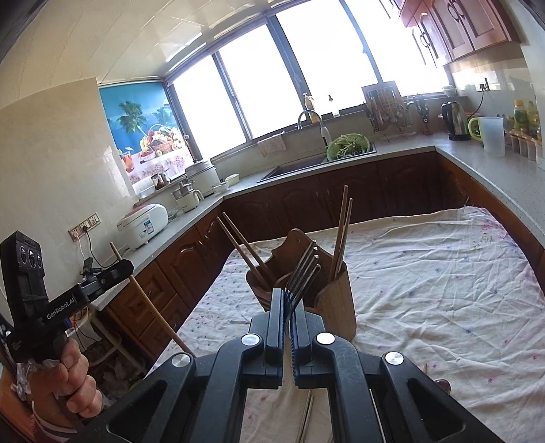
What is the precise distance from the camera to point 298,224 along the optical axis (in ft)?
4.886

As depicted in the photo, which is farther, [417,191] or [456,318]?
[417,191]

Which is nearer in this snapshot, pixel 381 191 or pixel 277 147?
pixel 381 191

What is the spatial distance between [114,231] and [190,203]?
627 millimetres

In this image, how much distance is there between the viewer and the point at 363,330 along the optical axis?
1.030 feet

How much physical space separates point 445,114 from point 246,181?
4.914 ft

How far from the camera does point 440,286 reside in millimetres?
308

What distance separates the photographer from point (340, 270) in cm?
27.7

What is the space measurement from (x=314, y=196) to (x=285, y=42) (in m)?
1.475

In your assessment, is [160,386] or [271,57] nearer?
[160,386]

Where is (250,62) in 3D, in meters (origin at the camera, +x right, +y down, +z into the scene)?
(-0.229, -1.523, 1.750)

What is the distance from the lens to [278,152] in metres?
1.864

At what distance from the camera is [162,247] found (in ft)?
3.613

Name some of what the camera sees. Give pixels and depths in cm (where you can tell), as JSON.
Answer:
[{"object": "holder", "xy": [336, 303], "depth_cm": 26.4}, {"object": "fork", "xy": [301, 274]}]

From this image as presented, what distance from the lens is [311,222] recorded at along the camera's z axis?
1451 millimetres

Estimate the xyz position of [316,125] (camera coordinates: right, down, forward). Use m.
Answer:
(0.339, -0.761, 1.634)

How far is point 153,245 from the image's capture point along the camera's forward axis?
1.165 meters

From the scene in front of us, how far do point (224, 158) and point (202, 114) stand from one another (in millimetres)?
621
